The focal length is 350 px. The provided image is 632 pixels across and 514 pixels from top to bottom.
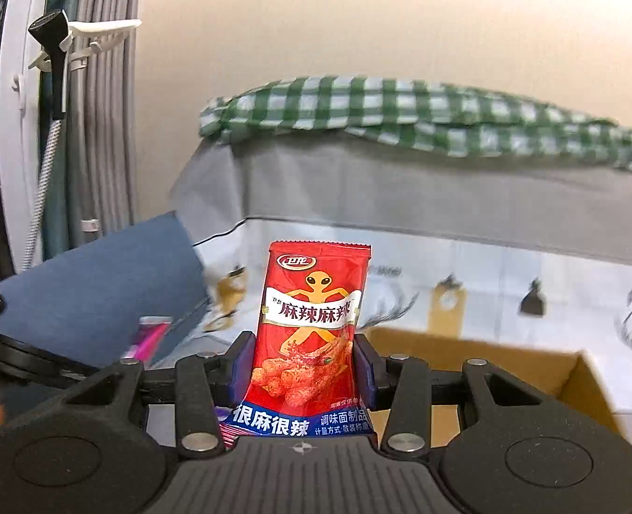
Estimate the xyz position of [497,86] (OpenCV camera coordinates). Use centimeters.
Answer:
(40.6, -37.8, 63.5)

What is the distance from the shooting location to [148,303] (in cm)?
46.4

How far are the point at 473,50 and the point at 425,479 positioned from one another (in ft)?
2.75

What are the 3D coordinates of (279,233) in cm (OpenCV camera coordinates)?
(-6.7, -4.4, 64.7)

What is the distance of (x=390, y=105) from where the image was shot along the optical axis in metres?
0.58

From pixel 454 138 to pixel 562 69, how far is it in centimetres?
39.9

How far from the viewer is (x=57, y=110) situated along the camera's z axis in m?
0.56

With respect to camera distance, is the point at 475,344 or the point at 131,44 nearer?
the point at 475,344

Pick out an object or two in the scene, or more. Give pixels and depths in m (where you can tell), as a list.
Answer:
- red spicy snack packet [314, 319]
- open cardboard box [470, 347]: 0.360 m
- green checked cloth [400, 108]: 0.576 m

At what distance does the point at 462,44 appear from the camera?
24.86 inches

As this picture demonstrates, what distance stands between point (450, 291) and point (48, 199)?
938 mm

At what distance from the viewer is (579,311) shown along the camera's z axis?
51.3 centimetres

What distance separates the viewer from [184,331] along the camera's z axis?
562 millimetres

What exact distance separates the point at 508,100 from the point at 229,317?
2.200ft

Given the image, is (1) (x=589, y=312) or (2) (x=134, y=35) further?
(2) (x=134, y=35)

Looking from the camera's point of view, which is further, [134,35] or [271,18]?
[134,35]

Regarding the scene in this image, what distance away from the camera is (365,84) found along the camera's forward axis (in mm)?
621

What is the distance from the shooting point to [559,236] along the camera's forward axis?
0.53 m
